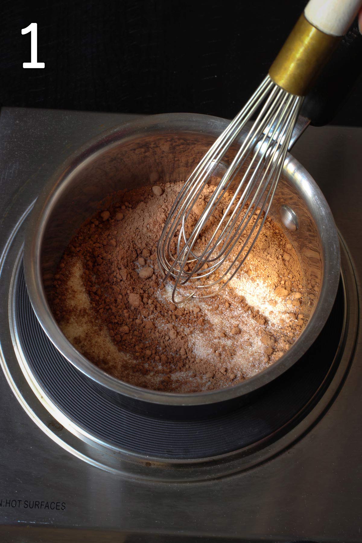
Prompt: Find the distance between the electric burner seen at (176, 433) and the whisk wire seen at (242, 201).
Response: about 0.121 m

